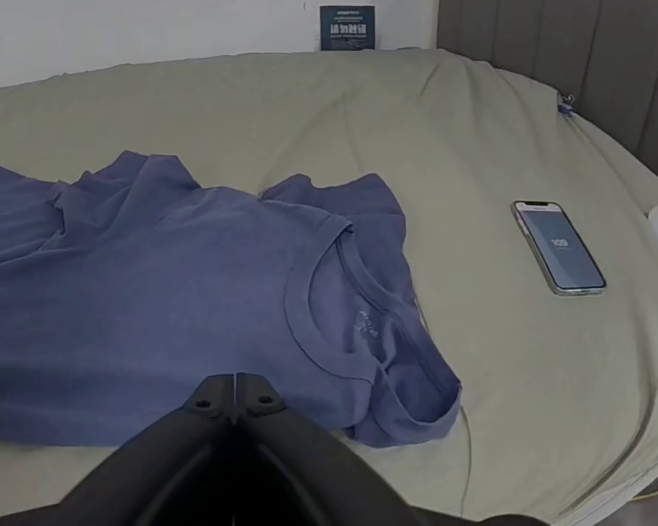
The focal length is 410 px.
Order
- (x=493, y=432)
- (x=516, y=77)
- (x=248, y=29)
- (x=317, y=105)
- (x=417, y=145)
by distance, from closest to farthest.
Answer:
(x=493, y=432), (x=417, y=145), (x=317, y=105), (x=516, y=77), (x=248, y=29)

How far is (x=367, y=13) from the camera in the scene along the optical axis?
1.13 meters

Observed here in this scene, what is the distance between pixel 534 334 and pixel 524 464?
0.408ft

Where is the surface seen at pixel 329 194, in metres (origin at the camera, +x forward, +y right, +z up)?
(0.456, 0.001, 0.075)

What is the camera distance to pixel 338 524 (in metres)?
0.06

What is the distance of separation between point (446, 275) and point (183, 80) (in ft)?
2.39

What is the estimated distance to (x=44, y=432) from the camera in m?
0.23

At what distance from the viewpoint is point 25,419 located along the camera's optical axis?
22.7 cm

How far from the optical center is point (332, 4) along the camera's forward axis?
3.558 feet

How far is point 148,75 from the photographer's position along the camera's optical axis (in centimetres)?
85.2

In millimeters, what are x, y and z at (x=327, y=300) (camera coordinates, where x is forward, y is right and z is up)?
(337, -1, -30)

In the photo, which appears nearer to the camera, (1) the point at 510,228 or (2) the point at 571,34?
(1) the point at 510,228

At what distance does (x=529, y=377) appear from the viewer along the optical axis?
31.3 centimetres

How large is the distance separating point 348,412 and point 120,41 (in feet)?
3.94

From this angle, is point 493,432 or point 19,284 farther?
point 19,284

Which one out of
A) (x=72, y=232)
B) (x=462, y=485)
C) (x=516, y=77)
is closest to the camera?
(x=462, y=485)

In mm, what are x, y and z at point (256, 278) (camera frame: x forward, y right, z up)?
(346, -61, -13)

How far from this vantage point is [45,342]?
0.893ft

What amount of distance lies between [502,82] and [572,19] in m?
0.20

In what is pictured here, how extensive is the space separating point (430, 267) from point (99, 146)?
1.650 ft

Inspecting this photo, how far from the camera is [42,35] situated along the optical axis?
34.61 inches

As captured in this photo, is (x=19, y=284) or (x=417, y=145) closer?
(x=19, y=284)

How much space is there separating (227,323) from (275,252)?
86 mm
